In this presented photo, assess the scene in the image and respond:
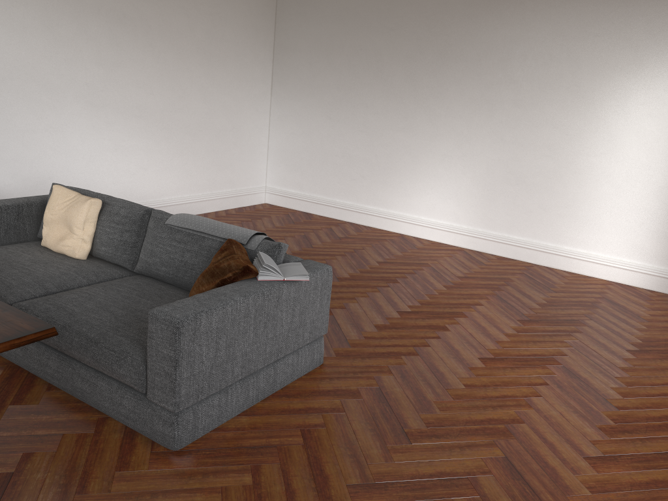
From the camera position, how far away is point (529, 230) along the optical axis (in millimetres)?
6479

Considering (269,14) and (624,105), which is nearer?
(624,105)

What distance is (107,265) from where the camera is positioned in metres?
3.93

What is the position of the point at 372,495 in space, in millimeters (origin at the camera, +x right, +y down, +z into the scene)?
(164, 996, 2480)

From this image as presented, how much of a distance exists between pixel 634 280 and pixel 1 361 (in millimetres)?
5685

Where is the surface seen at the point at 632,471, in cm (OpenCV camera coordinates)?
(146, 102, 283)

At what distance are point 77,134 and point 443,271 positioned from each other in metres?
3.90

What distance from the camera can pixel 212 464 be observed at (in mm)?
2579

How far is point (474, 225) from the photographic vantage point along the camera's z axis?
6811mm

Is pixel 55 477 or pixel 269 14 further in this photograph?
pixel 269 14

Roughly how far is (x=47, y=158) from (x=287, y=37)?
365cm

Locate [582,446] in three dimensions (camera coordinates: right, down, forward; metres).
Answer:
(1.29, 0.95, 3.00)

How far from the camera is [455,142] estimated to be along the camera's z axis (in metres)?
6.75

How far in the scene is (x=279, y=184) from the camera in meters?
8.26

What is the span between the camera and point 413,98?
6.92 m

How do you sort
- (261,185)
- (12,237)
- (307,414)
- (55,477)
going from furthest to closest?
(261,185), (12,237), (307,414), (55,477)

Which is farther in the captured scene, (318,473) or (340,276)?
(340,276)

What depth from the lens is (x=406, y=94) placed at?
22.8 feet

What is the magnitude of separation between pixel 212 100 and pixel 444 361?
15.7 feet

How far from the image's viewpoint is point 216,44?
698cm

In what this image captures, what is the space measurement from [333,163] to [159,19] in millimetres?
2715

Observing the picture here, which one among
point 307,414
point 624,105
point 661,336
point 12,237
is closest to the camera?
point 307,414

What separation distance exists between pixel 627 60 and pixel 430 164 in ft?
7.54
